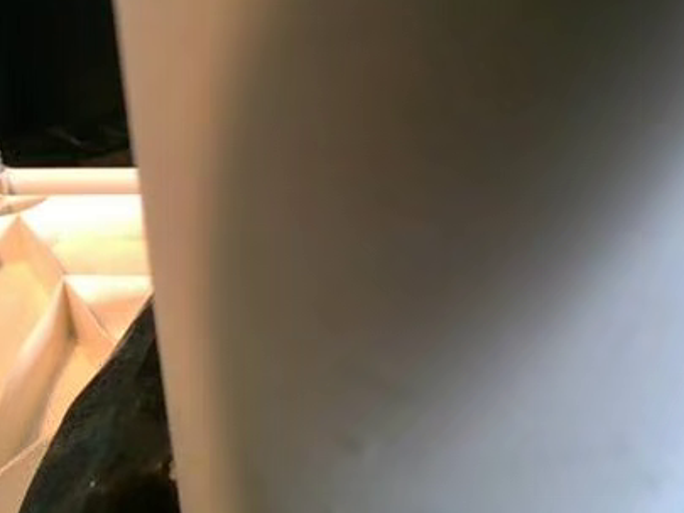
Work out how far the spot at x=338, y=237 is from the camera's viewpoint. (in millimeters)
Close to 55 millimeters.
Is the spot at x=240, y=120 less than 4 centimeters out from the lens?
no
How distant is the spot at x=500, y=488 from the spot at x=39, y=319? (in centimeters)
34.7 centimeters
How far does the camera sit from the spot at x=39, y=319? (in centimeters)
36.4 centimeters, roughly.
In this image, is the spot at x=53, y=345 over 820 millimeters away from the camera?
no
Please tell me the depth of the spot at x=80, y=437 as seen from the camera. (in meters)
Roughly 0.068 meters from the viewpoint.
